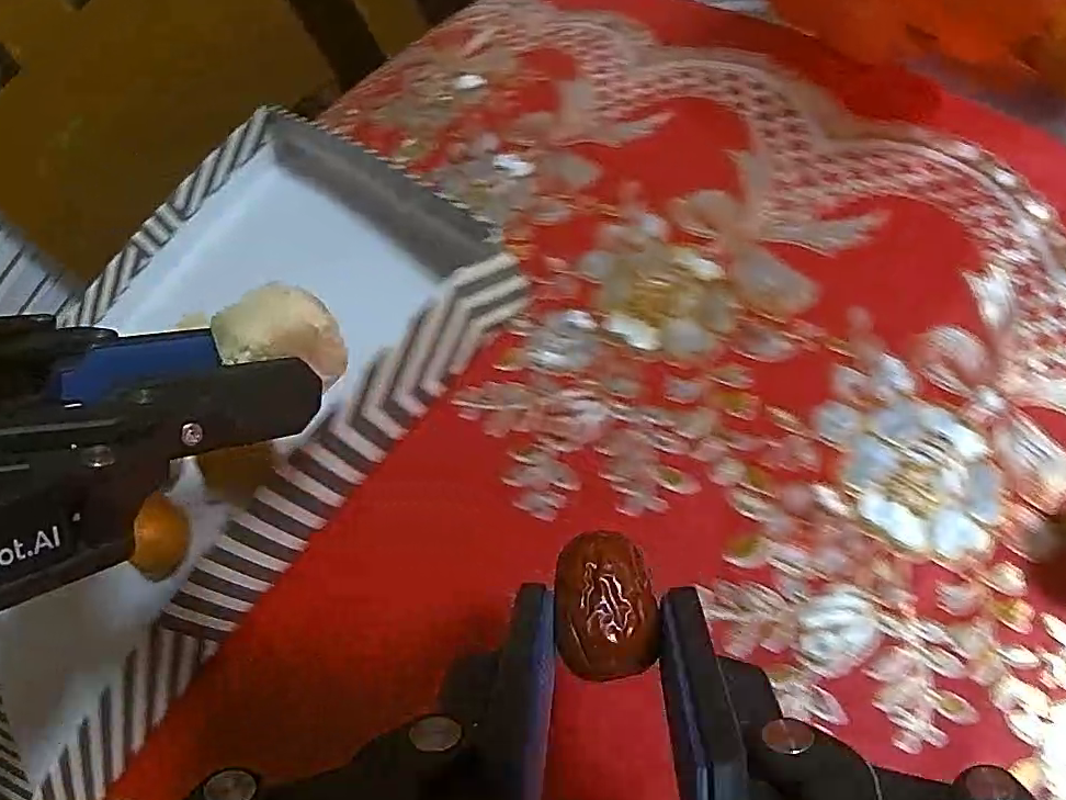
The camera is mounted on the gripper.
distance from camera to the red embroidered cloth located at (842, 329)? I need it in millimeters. 209mm
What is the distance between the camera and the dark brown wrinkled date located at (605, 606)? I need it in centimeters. 11.2cm
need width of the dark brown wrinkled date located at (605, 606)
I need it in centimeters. 1.8cm
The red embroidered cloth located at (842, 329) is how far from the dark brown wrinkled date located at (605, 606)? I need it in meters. 0.139m
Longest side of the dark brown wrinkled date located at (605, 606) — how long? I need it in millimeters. 26mm
